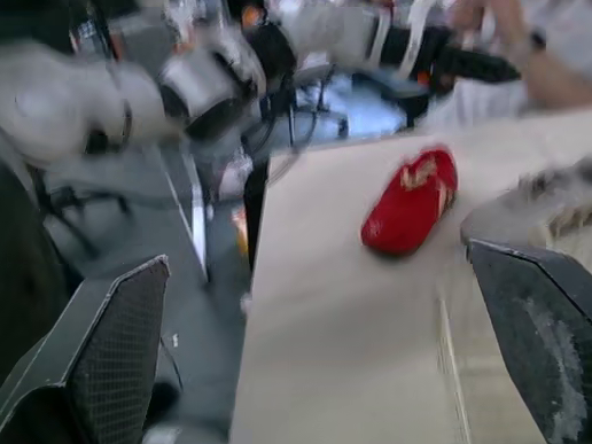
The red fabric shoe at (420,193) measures 71 mm across.
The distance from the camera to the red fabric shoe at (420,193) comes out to 494 mm.
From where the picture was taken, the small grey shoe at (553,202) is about 439 mm away.
